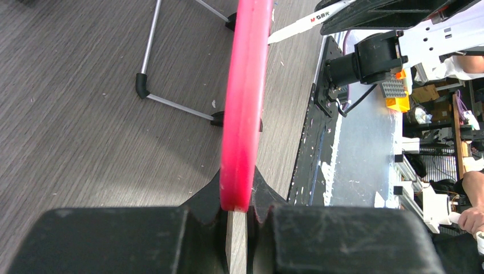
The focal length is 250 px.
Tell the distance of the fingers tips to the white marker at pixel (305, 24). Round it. About 5 inches from the white marker at pixel (305, 24).
